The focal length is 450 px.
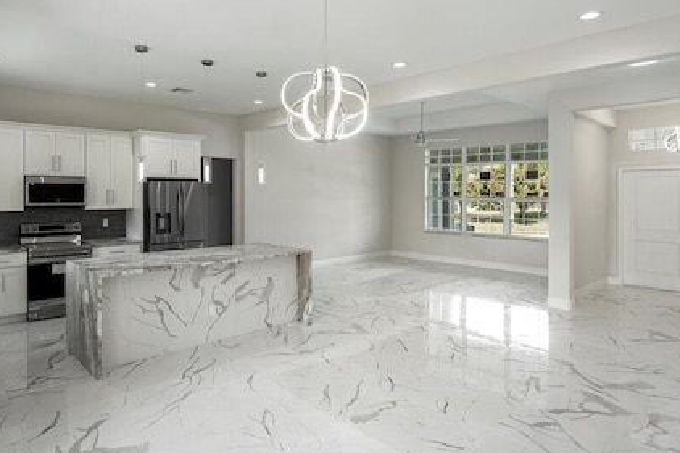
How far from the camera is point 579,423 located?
3.28m

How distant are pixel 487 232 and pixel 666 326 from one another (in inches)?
157

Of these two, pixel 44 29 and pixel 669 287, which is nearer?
pixel 44 29

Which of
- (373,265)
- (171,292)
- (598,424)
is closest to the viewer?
(598,424)

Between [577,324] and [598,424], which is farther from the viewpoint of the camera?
[577,324]

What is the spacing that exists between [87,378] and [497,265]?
25.2 feet

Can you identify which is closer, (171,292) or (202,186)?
(171,292)

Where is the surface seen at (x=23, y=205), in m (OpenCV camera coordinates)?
(-3.88, -0.25, 5.00)

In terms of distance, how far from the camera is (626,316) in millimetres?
6001

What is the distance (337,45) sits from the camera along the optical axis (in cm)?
423

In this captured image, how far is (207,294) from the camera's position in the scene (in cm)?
436

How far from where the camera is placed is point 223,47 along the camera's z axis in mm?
4106

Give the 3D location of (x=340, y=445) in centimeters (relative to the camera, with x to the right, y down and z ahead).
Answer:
(-2, 127, 279)

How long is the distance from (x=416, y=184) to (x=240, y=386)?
7562mm

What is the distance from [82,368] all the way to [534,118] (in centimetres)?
795

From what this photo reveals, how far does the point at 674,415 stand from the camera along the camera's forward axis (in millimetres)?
3494

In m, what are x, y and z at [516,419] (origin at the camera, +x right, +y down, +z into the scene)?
(1.11, 1.24, 3.25)

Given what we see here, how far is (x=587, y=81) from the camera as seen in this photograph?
567 cm

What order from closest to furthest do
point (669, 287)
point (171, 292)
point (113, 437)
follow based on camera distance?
point (113, 437), point (171, 292), point (669, 287)

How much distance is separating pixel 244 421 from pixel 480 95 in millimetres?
5696

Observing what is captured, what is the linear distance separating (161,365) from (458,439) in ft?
7.90

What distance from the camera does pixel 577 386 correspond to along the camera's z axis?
12.7 feet

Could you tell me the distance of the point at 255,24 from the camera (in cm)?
358
